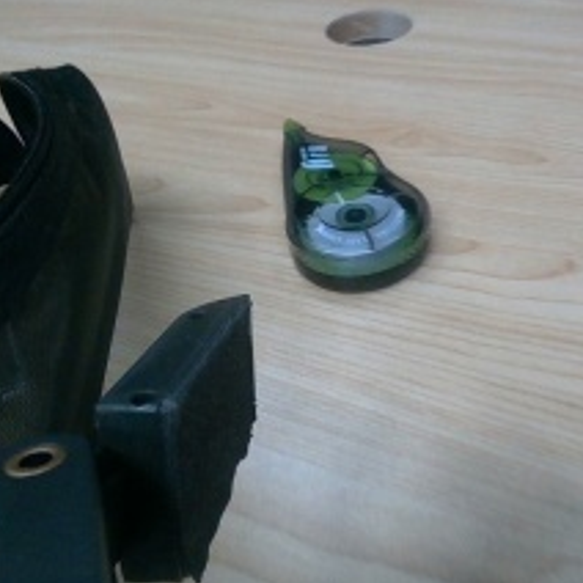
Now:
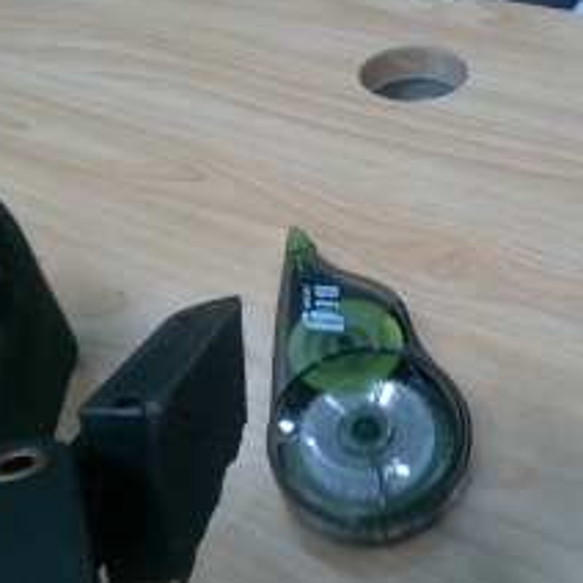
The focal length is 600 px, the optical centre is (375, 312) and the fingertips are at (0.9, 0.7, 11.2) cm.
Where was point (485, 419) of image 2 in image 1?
[441, 219]
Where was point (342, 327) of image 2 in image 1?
[332, 166]
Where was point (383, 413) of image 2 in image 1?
[366, 204]
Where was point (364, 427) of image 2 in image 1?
[353, 214]
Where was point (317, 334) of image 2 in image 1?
[314, 172]
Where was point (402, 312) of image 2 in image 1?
[374, 156]
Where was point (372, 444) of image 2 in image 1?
[360, 223]
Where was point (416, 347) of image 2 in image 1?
[387, 171]
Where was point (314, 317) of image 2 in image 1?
[311, 162]
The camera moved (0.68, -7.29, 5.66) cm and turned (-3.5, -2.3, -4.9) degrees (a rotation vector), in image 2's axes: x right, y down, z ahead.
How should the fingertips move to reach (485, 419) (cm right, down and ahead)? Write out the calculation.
Same point in image 1: (441, 219)
Lens distortion: small
With the camera's turn undone = (441, 219) rotated by (3.5, 2.3, 4.9) degrees = (476, 188)
Parallax in y = 188 − 419 = -231 px
Pixels from centre = 188 − 312 = -124 px
Depth = (focal length × move down − pixels from centre × move ahead) ÷ parallax = (600 × (-7.29) − (-124) × 5.66) ÷ (-231) = (-4374 − (-701.84)) ÷ (-231) = -3672.16 ÷ (-231) = 15.9 cm
Right of the camera = (x − centre x) × depth ÷ focal length = (485 − 375) × 15.9 ÷ 600 = 2.9 cm
Down from the camera = (y − centre y) × depth ÷ focal length = (419 − 312) × 15.9 ÷ 600 = 2.8 cm
Offset = (right, down, depth) − fingertips = (2.9, 2.8, 15.9) − (0.9, 0.7, 11.2) = (2.0, 2.1, 4.7) cm
Would the fingertips close on that exact spot? no
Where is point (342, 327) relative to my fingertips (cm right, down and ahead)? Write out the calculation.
Same point in image 1: (332, 166)
Lens distortion: small
With the camera's turn undone = (332, 166) rotated by (3.5, 2.3, 4.9) degrees = (370, 125)
Parallax in y = 125 − 327 = -202 px
Pixels from centre = 125 − 312 = -187 px
Depth = (focal length × move down − pixels from centre × move ahead) ÷ parallax = (600 × (-7.29) − (-187) × 5.66) ÷ (-202) = (-4374 − (-1058.42)) ÷ (-202) = -3315.58 ÷ (-202) = 16.4 cm
Right of the camera = (x − centre x) × depth ÷ focal length = (342 − 375) × 16.4 ÷ 600 = -0.9 cm
Down from the camera = (y − centre y) × depth ÷ focal length = (327 − 312) × 16.4 ÷ 600 = 0.4 cm
Offset = (right, down, depth) − fingertips = (-0.9, 0.4, 16.4) − (0.9, 0.7, 11.2) = (-1.8, -0.3, 5.2) cm
Would the fingertips close on that exact spot? no
